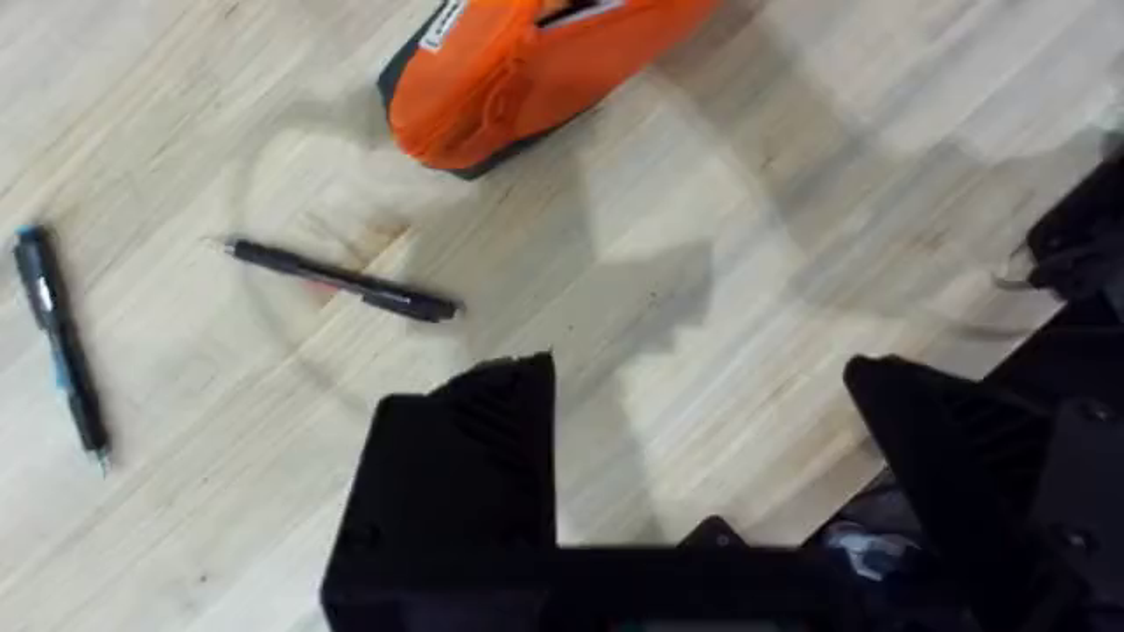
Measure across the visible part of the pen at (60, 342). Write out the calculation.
True span: about 13.1 cm
Edges: (26, 226), (93, 455)
Span in pixels = sqrt((93 - 26)^2 + (455 - 226)^2) = 239 px
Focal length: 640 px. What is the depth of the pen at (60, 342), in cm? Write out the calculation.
Depth = focal length * true span / span in pixels = 640 * 13.1 / 239 = 35.1 cm
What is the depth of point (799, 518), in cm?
47.4
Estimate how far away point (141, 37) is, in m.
0.34
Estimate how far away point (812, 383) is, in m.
0.45
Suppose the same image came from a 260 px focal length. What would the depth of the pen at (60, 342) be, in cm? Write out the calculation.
Depth = focal length * true span / span in pixels = 260 * 13.1 / 239 = 14.3 cm
